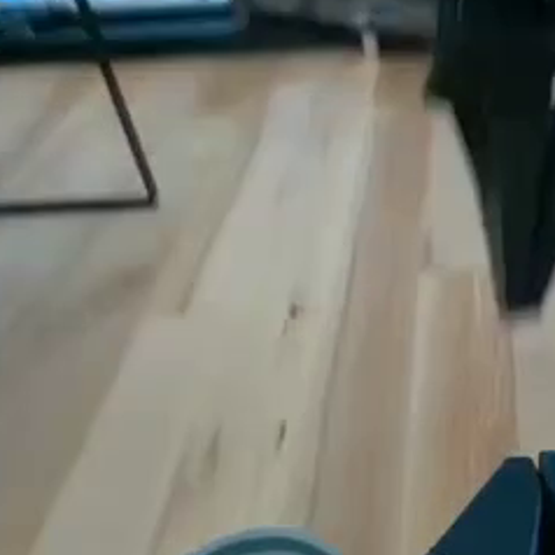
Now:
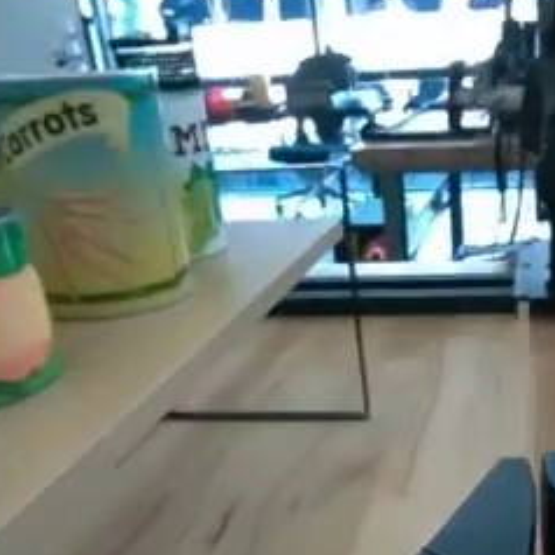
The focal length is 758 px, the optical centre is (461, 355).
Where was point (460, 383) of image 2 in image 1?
[279, 149]
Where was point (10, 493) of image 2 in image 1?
out of view
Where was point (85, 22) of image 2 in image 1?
out of view
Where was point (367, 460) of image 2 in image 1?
[151, 260]
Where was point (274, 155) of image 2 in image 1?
out of view
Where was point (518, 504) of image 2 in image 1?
on the gripper
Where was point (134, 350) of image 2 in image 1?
out of view
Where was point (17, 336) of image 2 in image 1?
out of view
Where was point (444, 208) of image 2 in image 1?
out of view
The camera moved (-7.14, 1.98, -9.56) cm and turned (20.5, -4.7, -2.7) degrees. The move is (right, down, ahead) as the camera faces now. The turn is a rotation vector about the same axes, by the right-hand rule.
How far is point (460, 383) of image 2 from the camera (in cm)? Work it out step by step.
In image 1: (279, 149)
Lens distortion: small
With the camera's turn undone = (279, 149) rotated by (-20.5, 4.7, 2.7) degrees = (352, 420)
Parallax in x = 352 - 460 = -108 px
Pixels from centre = 352 - 461 = -109 px
Depth = (focal length * move right - pixels from centre * move ahead) / parallax = (758 * (-7.14) - (-109) * (-9.56)) / (-108) = (-5412.12 - 1042.04) / (-108) = -6454.16 / (-108) = 59.8 cm
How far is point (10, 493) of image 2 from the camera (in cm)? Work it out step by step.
In image 1: out of view, so can't triangulate
Depth: about 19.7 cm
